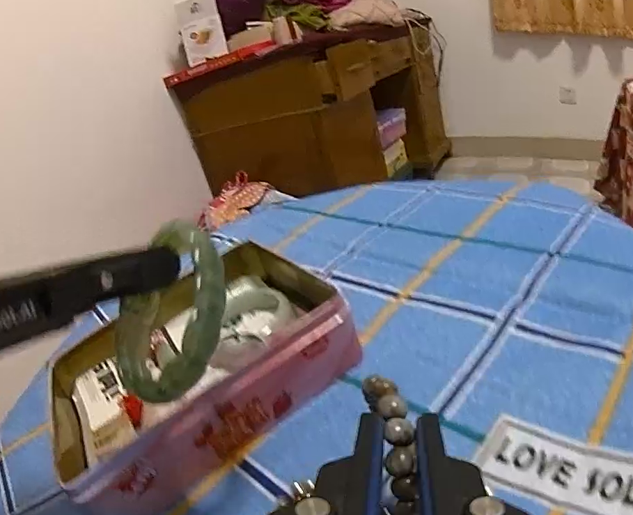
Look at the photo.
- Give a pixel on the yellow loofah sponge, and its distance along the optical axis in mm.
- no yellow loofah sponge in this image
- From this vantage point, how far off is the tin at column 225, row 428?
- roughly 214 millimeters
- Of the blue plaid cloth at column 545, row 331 and the surface at column 395, row 205, which lies nearer to the camera?
- the blue plaid cloth at column 545, row 331
- Where in the image do you see a wooden desk, and how far from the camera (in mm)?
- column 308, row 122, 1248 millimeters
